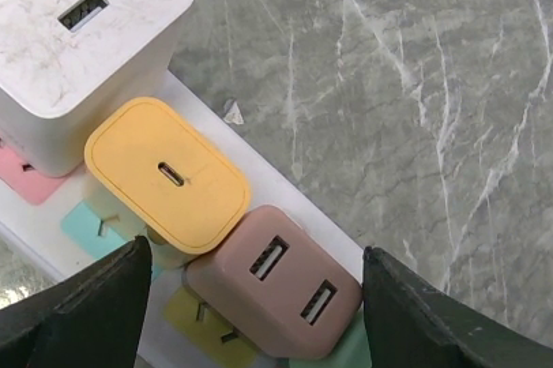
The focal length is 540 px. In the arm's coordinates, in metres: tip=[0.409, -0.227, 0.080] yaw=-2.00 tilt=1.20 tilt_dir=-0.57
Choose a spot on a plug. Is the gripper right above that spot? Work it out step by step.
Plug: at (270, 278)
Where the gripper would land: (254, 256)
Gap right in the picture ≈ 0.002 m
Gap up in the picture ≈ -0.008 m
Picture right, in the arm's axes = (cos(yaw), sin(yaw)) = (cos(-2.00), sin(-2.00)) = (-0.416, -0.909)
Picture up, in the arm's axes = (-sin(yaw), cos(yaw)) = (0.909, -0.416)
Move = gap right × picture right + gap up × picture up = 0.002 × (-0.416, -0.909) + (-0.008) × (0.909, -0.416) = (-0.008, 0.002) m
New position = tip + move = (0.409, -0.227) + (-0.008, 0.002) = (0.401, -0.225) m
Distance to move = √((-0.008)² + 0.002²) = 0.008 m
Lined up (within 0.02 m)? 0.008 < 0.02, so yes
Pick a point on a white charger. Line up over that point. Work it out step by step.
White charger: at (74, 40)
Where the gripper would land: (254, 256)
Gap right in the picture ≈ -0.053 m
Gap up in the picture ≈ 0.042 m
Picture right, in the arm's axes = (cos(yaw), sin(yaw)) = (cos(-2.00), sin(-2.00)) = (-0.416, -0.909)
Picture up, in the arm's axes = (-sin(yaw), cos(yaw)) = (0.909, -0.416)
Move = gap right × picture right + gap up × picture up = -0.053 × (-0.416, -0.909) + 0.042 × (0.909, -0.416) = (0.060, 0.031) m
New position = tip + move = (0.409, -0.227) + (0.060, 0.031) = (0.469, -0.196) m
Distance to move = √(0.060² + 0.031²) = 0.068 m
Already lined up (within 0.02 m)? 0.068 ≥ 0.02, so no
